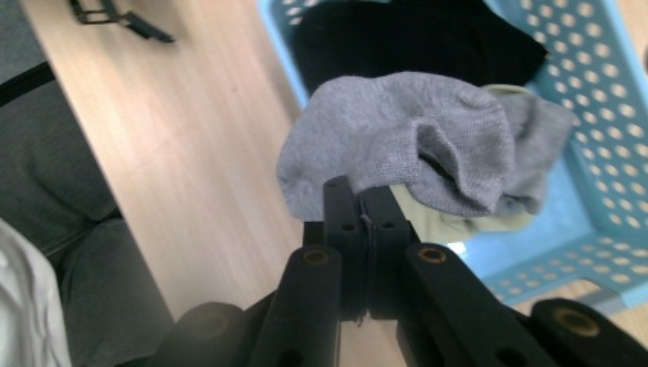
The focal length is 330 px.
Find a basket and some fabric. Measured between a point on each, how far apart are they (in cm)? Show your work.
Basket: at (584, 242), depth: about 29.2 cm
Fabric: at (443, 37), depth: about 28.1 cm
Difference in the image plane: about 21.9 cm
Depth difference = 29.2 - 28.1 = 1.1 cm
Total distance = sqrt(difference in the image plane^2 + depth difference^2) = sqrt(21.9^2 + 1.1^2) = 21.9 cm
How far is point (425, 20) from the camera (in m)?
0.282
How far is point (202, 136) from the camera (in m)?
0.314
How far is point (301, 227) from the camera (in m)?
0.312
